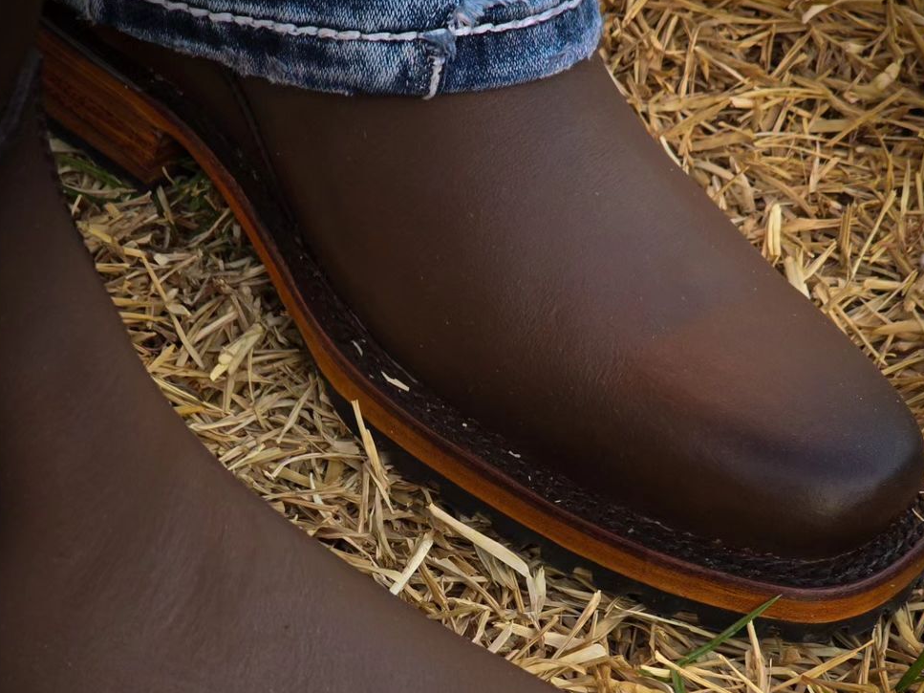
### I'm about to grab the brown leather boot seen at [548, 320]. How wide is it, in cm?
Approximately 9.6 cm.

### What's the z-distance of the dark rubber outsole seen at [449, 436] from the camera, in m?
About 0.502 m from the camera.

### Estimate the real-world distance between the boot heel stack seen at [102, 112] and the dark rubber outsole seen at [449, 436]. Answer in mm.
137 mm or so.

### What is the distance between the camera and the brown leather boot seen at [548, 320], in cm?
48.0 cm from the camera.

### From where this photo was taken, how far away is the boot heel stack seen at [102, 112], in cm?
It's about 54.4 cm away.

